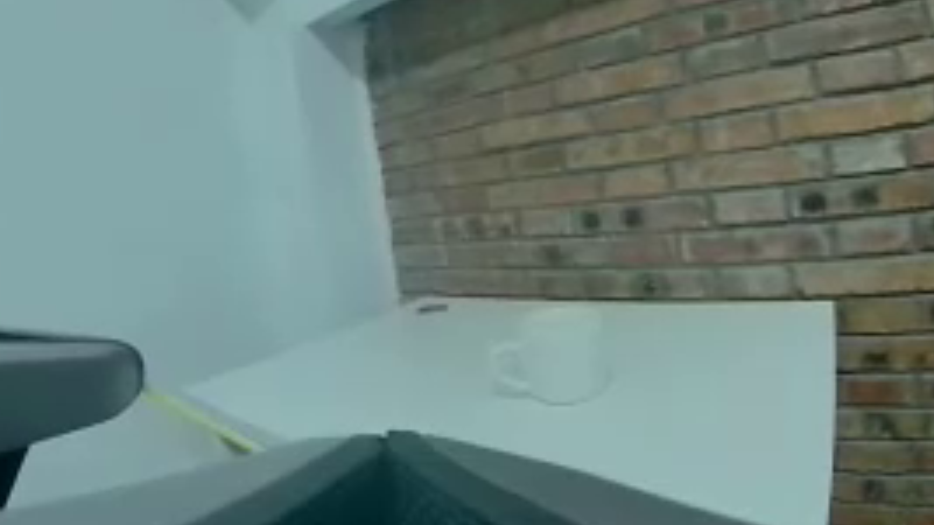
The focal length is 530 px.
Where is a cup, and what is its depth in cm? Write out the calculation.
Position in the image: (557, 358)
Endpoints: (490, 362), (602, 352)
Size in pixels = √((602 − 490)² + (362 − 352)²) = 112 px
True size ≈ 12.8 cm
Distance from the camera = focal length × true size / size in pixels = 530 × 12.8 / 112 = 60.6 cm
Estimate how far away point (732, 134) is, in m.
0.746
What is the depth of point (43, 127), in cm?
90.6
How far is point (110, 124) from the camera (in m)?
0.997
